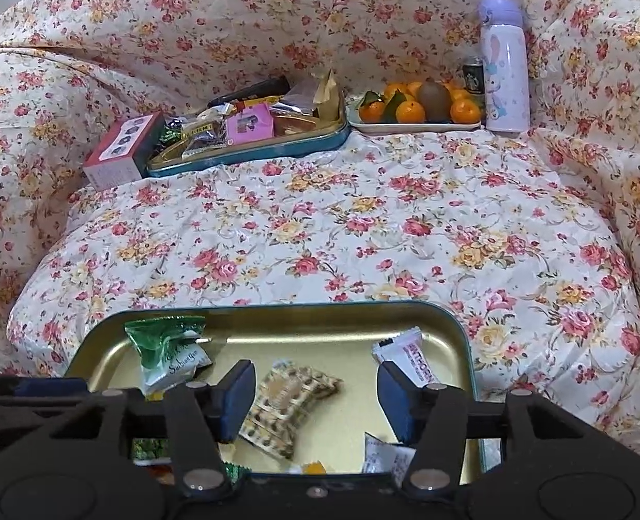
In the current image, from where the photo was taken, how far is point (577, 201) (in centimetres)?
33.7

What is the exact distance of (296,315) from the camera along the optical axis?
28.0 cm

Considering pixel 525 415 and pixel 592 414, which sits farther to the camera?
pixel 592 414

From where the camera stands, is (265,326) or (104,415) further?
(265,326)

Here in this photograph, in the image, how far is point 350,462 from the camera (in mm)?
215

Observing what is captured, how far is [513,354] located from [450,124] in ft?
1.123

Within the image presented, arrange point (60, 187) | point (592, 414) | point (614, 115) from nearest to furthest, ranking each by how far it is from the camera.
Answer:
1. point (592, 414)
2. point (614, 115)
3. point (60, 187)

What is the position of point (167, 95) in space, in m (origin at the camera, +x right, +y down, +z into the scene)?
(-0.281, -0.306, 0.627)

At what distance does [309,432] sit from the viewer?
0.235m

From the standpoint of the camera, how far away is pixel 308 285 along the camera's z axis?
33.3cm

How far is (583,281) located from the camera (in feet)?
0.891

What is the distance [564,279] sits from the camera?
28.0cm

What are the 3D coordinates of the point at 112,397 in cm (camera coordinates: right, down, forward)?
(-5.1, 3.3, 8.0)

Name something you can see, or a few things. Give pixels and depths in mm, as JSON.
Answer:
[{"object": "brown heart-patterned packet", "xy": [287, 401], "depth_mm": 237}, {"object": "purple bottle", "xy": [504, 67], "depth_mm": 423}, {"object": "red box", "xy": [121, 150], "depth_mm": 518}, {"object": "tray", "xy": [457, 344], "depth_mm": 242}]

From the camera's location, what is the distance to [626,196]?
0.865 feet

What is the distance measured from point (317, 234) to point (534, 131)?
1.029ft

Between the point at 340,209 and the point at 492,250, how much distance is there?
16.1 cm

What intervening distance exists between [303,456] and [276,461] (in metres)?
0.018
